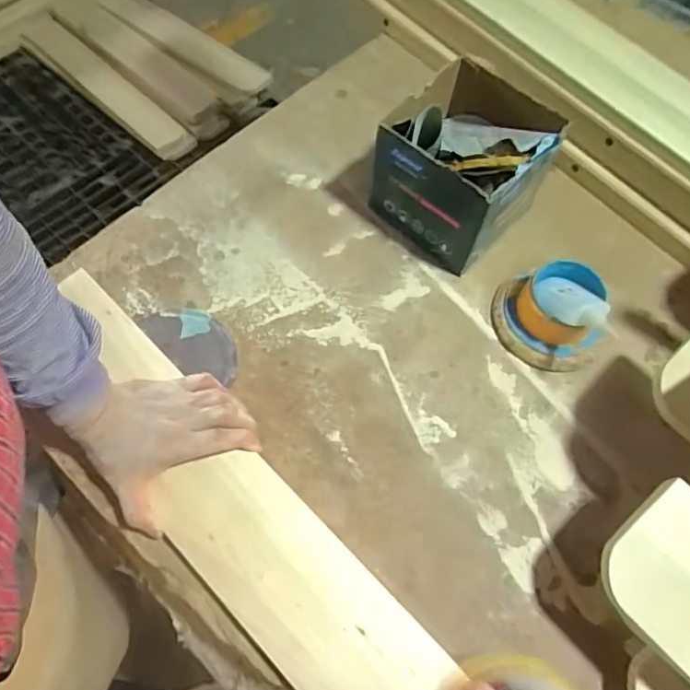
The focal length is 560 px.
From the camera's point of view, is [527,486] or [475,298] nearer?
[527,486]

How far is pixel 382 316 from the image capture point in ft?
1.875

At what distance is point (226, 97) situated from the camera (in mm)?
1533

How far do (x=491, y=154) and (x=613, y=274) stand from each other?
21.4 centimetres

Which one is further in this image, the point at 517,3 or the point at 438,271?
the point at 517,3

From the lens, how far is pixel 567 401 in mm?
539

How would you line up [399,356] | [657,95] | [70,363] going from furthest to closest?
[657,95]
[399,356]
[70,363]

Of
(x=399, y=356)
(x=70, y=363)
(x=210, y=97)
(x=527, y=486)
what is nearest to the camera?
(x=70, y=363)

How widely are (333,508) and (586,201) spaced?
1.485 feet

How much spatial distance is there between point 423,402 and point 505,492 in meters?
0.109

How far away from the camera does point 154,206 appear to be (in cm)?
62.2

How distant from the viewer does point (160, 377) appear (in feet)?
1.665

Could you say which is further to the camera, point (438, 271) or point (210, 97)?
point (210, 97)

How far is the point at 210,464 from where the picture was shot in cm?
47.3

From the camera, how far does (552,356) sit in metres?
0.546

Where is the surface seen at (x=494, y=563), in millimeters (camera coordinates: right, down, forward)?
(126, 185, 471)

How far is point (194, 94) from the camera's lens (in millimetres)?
1463

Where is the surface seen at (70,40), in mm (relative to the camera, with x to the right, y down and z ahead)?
(-743, -820, 1556)

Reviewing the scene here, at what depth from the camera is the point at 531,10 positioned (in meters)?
0.677

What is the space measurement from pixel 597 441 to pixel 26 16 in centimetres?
184.2

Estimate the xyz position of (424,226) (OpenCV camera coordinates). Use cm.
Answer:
(8.1, -12.1, 58.4)

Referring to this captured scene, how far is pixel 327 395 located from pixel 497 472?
6.70 inches

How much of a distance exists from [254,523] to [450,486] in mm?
174
